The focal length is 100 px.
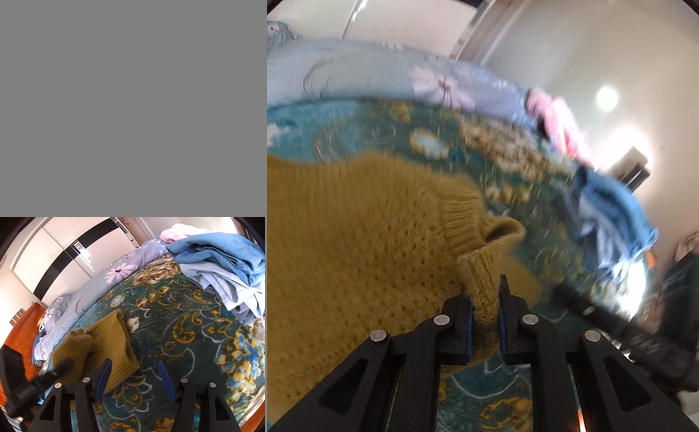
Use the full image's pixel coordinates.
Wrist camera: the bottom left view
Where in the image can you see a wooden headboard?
(21, 332)

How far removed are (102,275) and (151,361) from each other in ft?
2.367

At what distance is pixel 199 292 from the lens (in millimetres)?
182

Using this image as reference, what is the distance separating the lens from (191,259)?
0.122 m

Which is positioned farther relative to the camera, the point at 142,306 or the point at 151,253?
the point at 151,253

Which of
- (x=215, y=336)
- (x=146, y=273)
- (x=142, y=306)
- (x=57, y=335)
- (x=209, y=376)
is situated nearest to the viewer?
(x=209, y=376)

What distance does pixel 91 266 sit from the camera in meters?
1.366

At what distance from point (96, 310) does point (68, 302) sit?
113.6cm

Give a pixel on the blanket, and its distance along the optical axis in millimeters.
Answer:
(182, 332), 163 millimeters

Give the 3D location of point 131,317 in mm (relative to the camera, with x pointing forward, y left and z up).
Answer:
(268, 8, 44)

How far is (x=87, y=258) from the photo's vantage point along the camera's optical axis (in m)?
1.235

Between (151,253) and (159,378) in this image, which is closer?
(159,378)

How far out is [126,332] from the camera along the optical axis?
21.6 cm

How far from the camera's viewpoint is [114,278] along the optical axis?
470mm

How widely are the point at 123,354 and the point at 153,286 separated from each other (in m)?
0.241

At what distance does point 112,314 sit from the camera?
26.1 centimetres

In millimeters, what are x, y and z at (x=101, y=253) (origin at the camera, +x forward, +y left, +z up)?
(1258, 557, 1363)

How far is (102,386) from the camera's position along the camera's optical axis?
0.078 meters

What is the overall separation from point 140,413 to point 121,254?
1.986m

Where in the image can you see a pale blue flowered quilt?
(116, 271)

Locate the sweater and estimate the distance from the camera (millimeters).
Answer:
[114, 346], 201 millimeters
